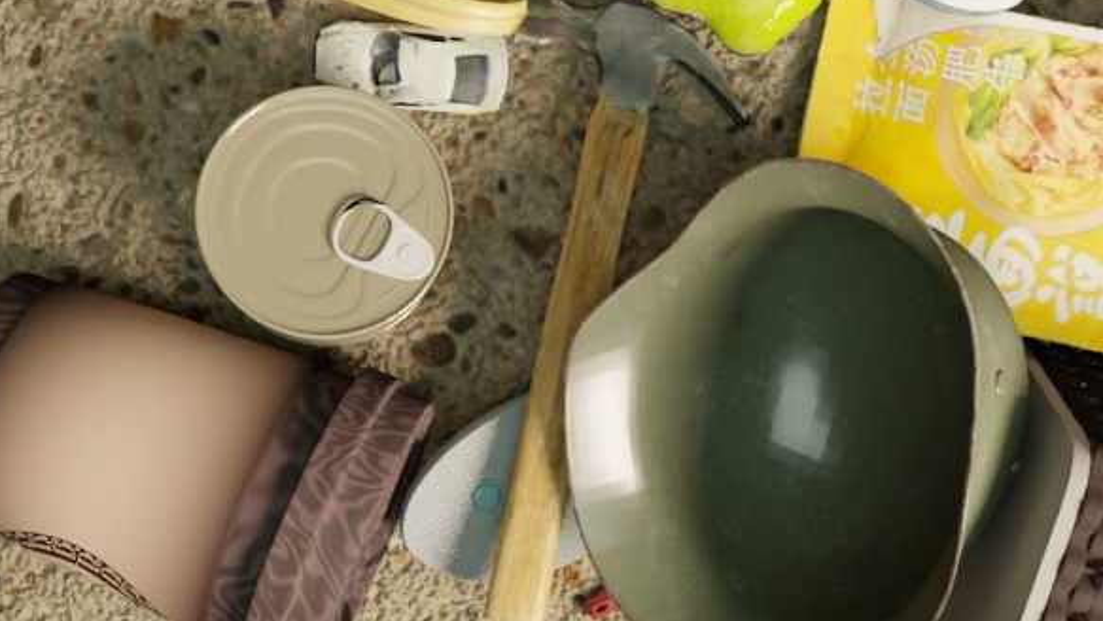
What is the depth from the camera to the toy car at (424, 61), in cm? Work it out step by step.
Edges: (314, 54), (507, 82)
True size across the line of sight ≈ 10.3 cm
Size in the image = sqrt((507 - 314)^2 + (82 - 54)^2) = 195 px
Focal length ≈ 1740 px
Depth = focal length * true size / size in the image = 1740 * 10.3 / 195 = 91.9 cm
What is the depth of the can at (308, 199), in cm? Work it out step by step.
Edges: (194, 215), (455, 215)
True size across the line of sight ≈ 13.5 cm
Size in the image = 455 - 194 = 261 px
Depth = focal length * true size / size in the image = 1740 * 13.5 / 261 = 90.0 cm
